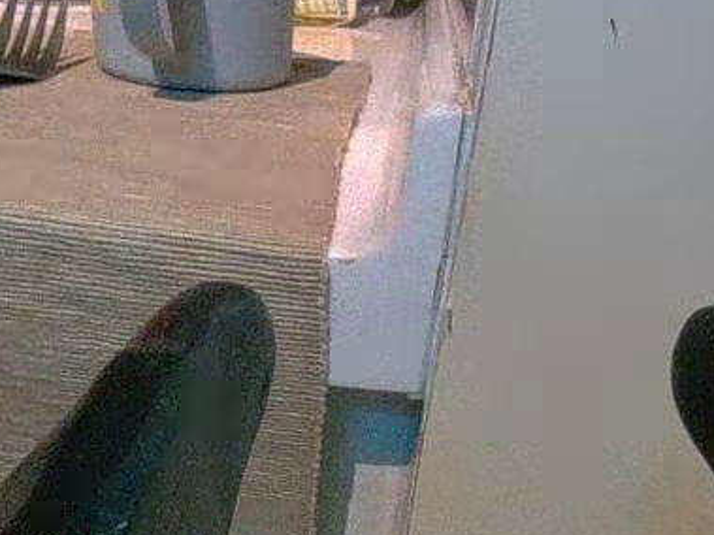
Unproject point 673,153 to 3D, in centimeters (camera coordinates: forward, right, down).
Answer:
(14.8, 6.4, -2.3)

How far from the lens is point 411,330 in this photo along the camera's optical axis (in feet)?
0.563

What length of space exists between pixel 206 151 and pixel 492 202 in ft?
0.318

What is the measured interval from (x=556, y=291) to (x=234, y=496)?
0.318 feet

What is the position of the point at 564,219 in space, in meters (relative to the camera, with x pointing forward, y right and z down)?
(0.156, 0.044, -0.010)

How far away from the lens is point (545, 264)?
161mm

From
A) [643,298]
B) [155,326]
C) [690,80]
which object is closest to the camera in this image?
[155,326]

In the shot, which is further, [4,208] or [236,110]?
[236,110]

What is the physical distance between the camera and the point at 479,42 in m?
0.148

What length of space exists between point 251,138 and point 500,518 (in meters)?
0.132

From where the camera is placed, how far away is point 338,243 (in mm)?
169

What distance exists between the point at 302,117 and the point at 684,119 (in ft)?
0.478

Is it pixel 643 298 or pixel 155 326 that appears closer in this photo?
pixel 155 326

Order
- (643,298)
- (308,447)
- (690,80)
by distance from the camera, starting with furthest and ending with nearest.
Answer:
(308,447) > (643,298) > (690,80)

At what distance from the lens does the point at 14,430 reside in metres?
0.192

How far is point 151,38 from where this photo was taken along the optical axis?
0.861 feet

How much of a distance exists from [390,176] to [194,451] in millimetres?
136

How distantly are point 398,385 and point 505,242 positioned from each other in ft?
0.143

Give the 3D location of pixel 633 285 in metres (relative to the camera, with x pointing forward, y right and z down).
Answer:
(0.161, 0.061, 0.004)

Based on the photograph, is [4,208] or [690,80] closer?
[690,80]

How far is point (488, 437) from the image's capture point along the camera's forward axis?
0.183m

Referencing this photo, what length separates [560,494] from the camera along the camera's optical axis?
0.616ft

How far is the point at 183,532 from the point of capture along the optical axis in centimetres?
7.0
